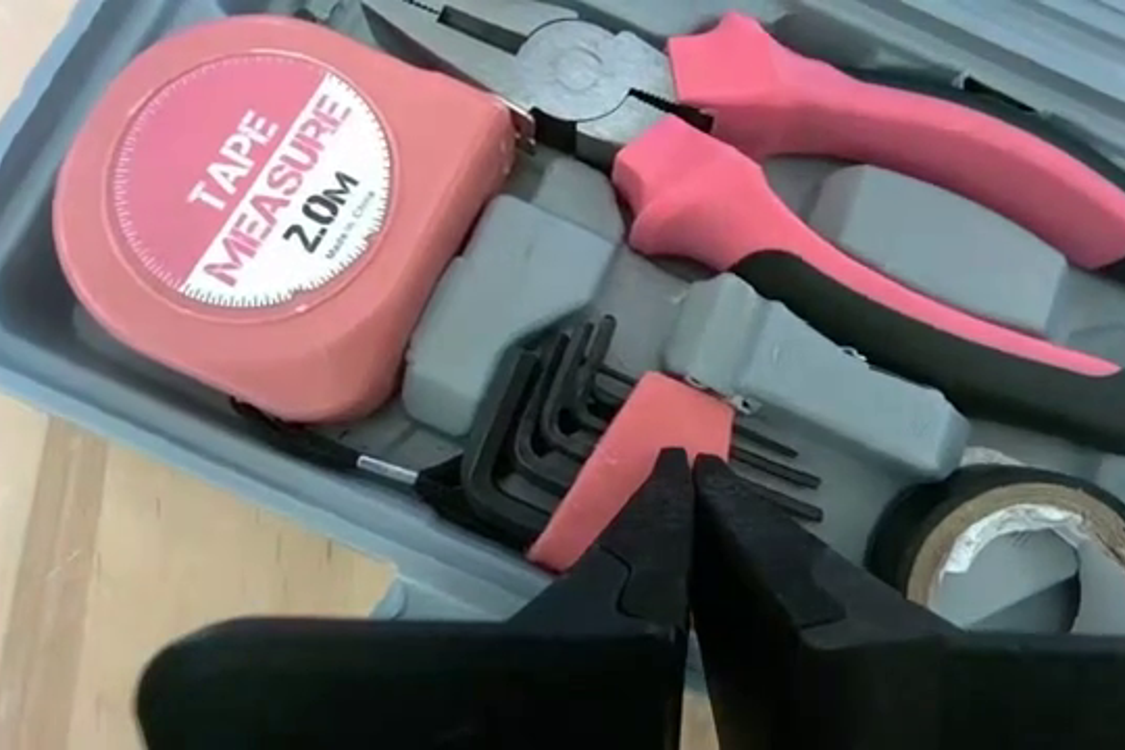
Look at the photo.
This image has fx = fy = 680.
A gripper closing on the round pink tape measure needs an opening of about 0.058 m.
